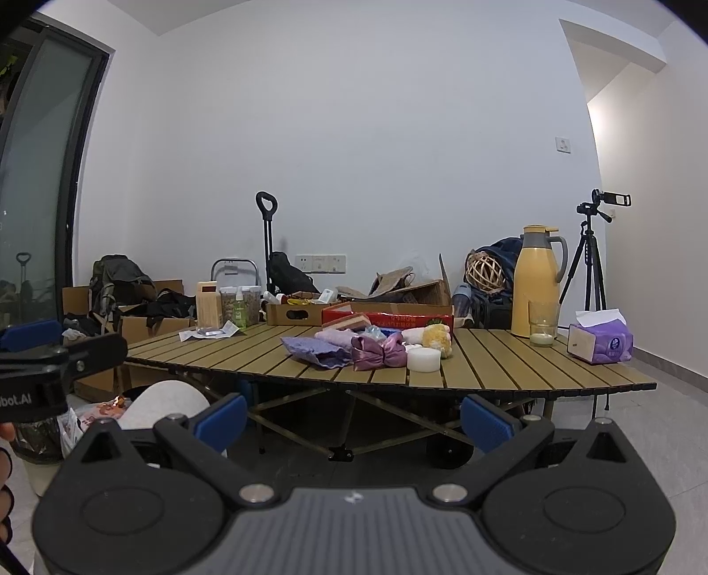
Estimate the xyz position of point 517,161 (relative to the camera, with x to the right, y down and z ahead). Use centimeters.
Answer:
(80.5, -79.0, 135.3)

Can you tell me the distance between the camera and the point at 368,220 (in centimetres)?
152.7

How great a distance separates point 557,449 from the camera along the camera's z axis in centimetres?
7.3

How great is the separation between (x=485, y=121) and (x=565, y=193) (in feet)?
1.78

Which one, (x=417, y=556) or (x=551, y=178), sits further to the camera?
(x=551, y=178)

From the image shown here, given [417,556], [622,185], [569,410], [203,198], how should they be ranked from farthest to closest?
[622,185] > [203,198] > [569,410] > [417,556]

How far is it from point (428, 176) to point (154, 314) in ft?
4.44

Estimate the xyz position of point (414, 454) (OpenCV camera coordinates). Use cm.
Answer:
(21.5, 48.1, 110.8)

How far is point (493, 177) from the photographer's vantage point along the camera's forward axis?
1.39m

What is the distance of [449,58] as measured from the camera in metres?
1.31

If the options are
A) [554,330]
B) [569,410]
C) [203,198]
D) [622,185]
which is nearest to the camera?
[554,330]

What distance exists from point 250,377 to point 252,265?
1228 mm

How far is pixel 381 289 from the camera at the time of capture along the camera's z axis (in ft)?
3.83

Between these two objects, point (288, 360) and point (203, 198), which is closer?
point (288, 360)

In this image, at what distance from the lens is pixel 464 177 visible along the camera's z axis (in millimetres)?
1417

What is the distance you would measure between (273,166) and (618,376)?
169.5 centimetres

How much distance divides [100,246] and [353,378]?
1994 mm

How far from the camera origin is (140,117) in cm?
160.1

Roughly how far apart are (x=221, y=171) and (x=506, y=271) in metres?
1.55

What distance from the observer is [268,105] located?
1.51m

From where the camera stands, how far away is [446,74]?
1334 mm

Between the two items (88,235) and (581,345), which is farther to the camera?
(88,235)

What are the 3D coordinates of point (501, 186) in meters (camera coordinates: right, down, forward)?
(0.706, -0.646, 1.390)
